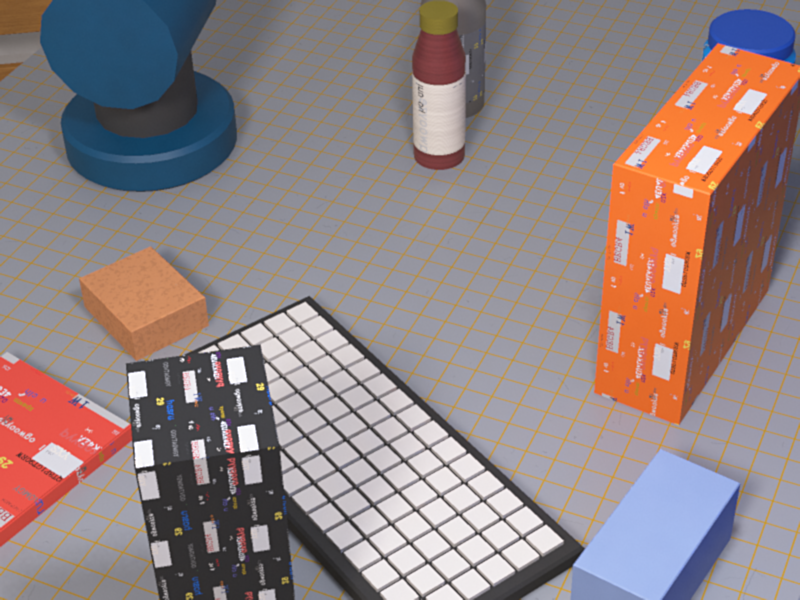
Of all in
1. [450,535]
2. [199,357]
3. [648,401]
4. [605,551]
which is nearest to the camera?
[199,357]

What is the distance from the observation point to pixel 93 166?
1.23 m

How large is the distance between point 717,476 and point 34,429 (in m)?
0.44

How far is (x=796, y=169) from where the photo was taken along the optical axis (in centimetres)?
124.6

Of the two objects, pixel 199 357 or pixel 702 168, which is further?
pixel 702 168

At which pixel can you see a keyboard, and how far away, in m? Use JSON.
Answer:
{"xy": [391, 475], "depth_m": 0.973}

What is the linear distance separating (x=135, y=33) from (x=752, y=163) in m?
0.47

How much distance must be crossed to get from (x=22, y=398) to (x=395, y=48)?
53.2cm

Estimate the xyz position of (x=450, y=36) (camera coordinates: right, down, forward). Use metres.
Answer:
(0.039, -0.203, 1.187)

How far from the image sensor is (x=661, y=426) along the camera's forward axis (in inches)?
40.37

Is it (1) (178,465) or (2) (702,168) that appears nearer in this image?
(1) (178,465)

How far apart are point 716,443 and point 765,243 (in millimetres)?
153

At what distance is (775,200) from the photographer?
3.455 feet

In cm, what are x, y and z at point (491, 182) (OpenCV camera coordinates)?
(7.4, -9.5, 124.1)

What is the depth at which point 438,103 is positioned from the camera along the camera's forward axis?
1214mm

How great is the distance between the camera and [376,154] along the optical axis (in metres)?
1.27

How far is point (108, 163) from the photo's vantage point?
1.22 meters

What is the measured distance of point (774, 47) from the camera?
1156 millimetres
